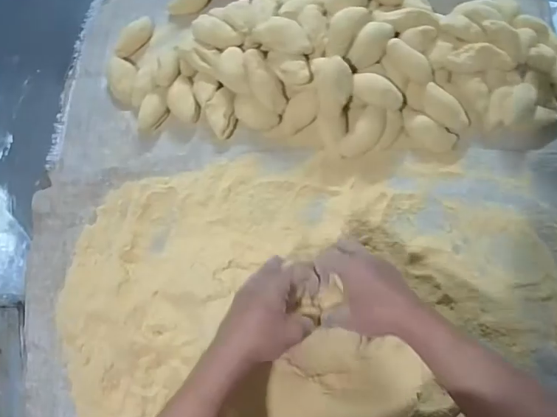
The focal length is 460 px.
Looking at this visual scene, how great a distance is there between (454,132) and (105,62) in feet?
1.998

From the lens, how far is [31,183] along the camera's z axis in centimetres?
71.9

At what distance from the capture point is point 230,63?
66.3 cm

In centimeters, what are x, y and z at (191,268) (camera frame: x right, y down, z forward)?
(-12.5, 8.5, 64.0)

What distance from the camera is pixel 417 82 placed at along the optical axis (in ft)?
2.117

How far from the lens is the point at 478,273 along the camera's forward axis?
0.602 metres

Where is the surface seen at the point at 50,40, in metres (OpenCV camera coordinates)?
(-0.462, -0.349, 0.800)

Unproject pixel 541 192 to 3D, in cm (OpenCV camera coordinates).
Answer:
(40.7, -2.7, 61.9)

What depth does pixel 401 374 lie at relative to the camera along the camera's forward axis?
0.557 meters

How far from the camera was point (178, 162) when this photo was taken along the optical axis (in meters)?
0.697

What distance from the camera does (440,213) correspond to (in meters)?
0.630

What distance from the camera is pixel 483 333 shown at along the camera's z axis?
1.913 feet

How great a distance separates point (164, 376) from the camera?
1.999 feet
